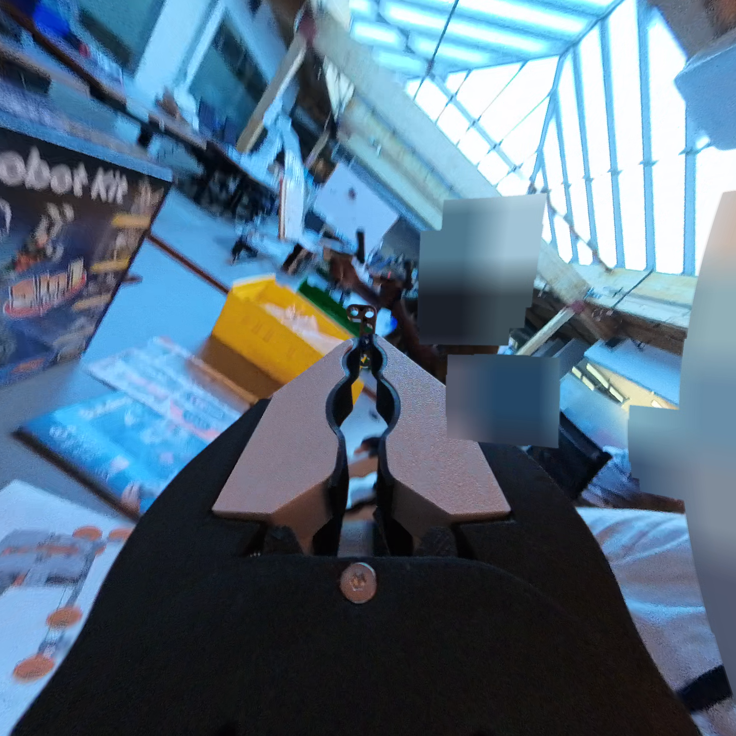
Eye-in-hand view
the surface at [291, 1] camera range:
483.0 centimeters
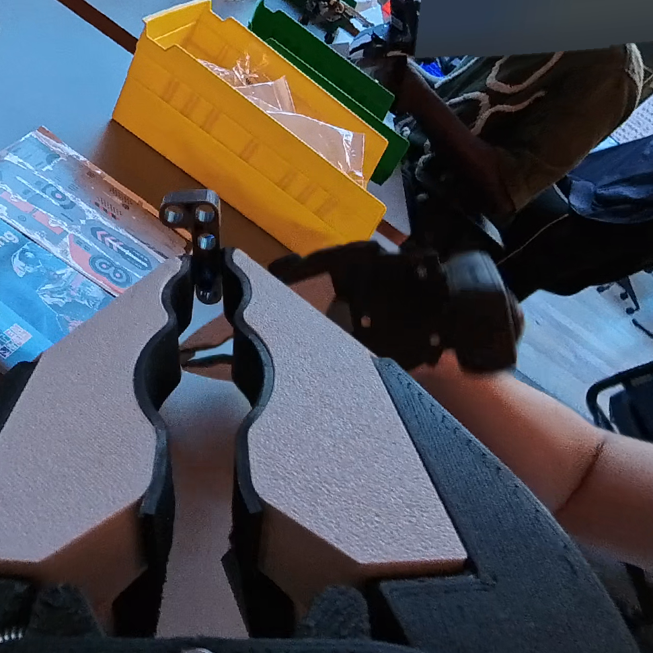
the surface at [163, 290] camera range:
11.0 centimeters
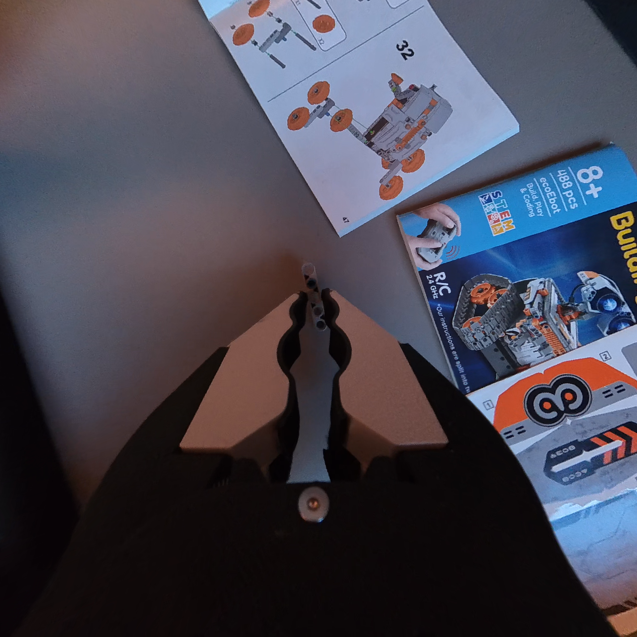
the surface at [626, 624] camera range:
13.0 centimeters
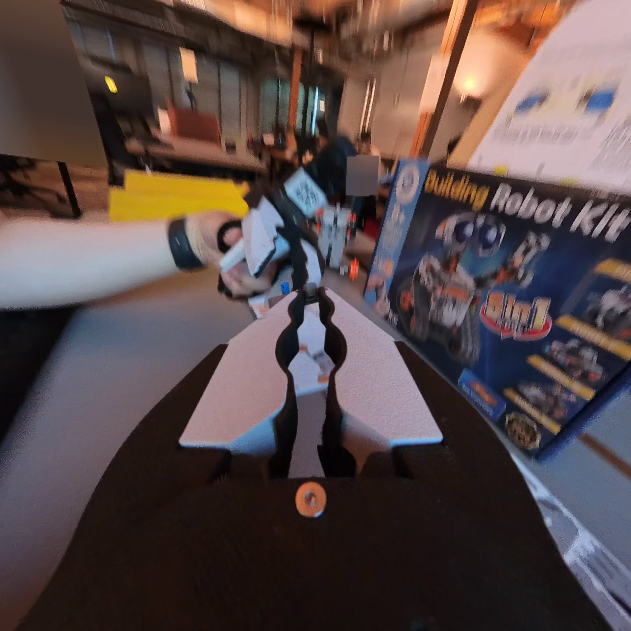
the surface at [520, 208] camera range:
23.8 centimeters
